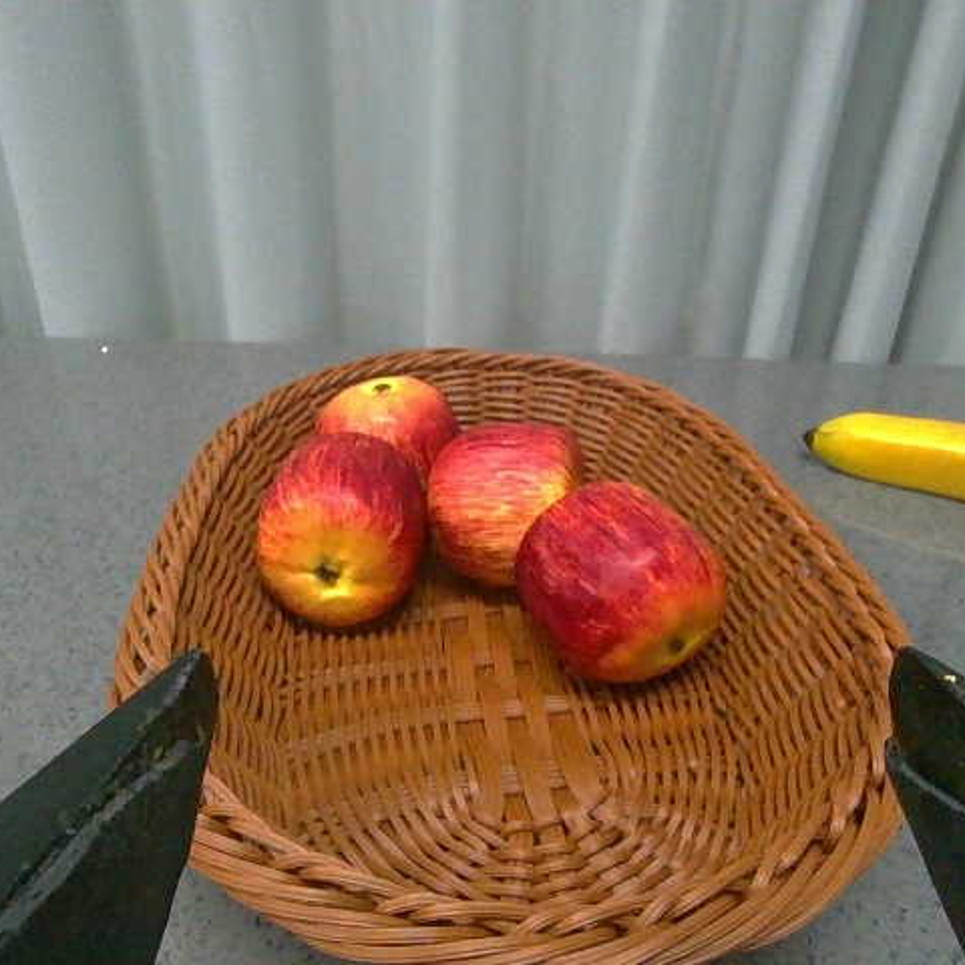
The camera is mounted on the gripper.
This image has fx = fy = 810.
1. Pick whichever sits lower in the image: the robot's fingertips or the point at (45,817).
In the image, the point at (45,817) appears lower than the robot's fingertips.
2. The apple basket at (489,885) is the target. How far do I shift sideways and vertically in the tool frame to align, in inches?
It's 0.1 in to the left and 5.4 in down in the gripper's frame.
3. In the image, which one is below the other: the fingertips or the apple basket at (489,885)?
The apple basket at (489,885) appears below the fingertips in the image.
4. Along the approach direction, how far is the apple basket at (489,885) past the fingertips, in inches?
Something like 2.4 in.
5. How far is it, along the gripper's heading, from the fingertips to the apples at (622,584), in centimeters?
Something like 13.6 cm.
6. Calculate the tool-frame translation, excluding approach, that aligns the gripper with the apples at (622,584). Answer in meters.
To line the gripper up with the apples at (622,584) in its own frame, it should move 0.042 m to the right and 0.088 m down.
